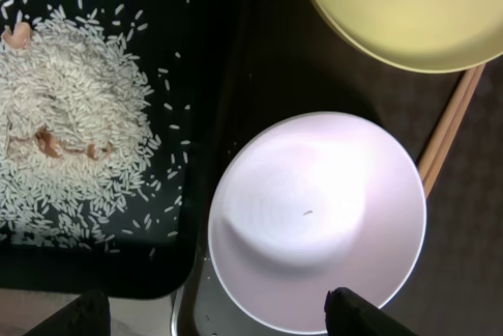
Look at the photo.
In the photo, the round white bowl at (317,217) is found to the right of the gripper.
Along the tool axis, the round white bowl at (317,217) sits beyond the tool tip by 12 cm.
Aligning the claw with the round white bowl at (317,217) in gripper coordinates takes 7 cm right and 4 cm down.
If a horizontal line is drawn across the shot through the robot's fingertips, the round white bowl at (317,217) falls above it.
